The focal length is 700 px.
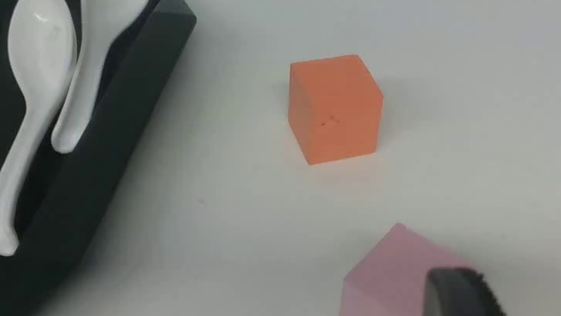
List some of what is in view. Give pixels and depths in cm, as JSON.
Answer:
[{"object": "pink block", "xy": [397, 302], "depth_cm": 22.8}]

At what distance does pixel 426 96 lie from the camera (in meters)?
0.360

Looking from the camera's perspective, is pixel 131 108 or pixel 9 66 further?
pixel 9 66

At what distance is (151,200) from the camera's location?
30.3cm

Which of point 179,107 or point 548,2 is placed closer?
point 179,107

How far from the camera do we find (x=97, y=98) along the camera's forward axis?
1.089ft

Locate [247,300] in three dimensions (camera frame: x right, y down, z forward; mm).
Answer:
(-13, 54, 266)

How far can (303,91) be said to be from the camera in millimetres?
308

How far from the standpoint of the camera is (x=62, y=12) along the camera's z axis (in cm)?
35.5

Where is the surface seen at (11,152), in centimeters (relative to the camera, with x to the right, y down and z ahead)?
(-11.6, -0.2, 29.9)

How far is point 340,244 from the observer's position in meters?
0.288

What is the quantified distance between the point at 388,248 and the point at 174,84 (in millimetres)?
167

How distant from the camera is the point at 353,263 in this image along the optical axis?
11.03 inches

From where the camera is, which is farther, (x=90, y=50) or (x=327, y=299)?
(x=90, y=50)

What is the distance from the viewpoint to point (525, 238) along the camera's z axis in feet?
0.957

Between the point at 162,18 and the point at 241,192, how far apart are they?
110 mm

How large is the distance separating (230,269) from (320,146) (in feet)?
0.240

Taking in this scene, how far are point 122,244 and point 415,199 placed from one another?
126mm
